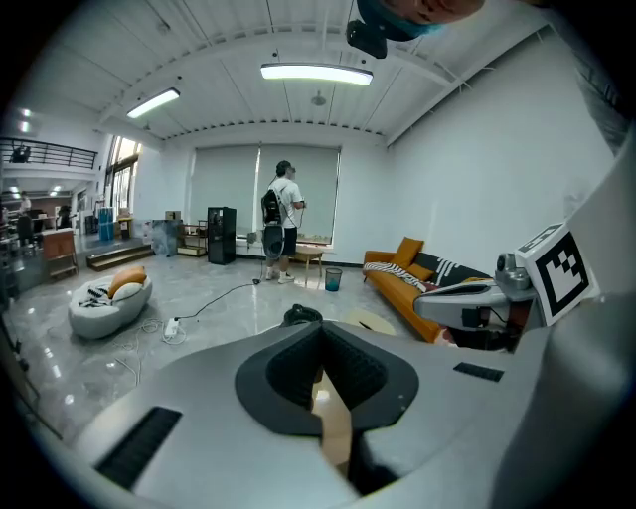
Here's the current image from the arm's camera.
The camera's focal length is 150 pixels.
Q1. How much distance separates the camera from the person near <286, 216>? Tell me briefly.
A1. Approximately 1.88 meters.

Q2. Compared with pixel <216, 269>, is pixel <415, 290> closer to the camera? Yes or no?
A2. yes

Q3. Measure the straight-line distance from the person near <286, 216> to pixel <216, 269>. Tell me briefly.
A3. 1.57 meters

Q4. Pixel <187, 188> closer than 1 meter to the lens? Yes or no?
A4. no

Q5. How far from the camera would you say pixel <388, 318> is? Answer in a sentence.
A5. I'd say 1.43 meters.

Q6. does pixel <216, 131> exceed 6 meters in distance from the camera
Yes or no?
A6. no

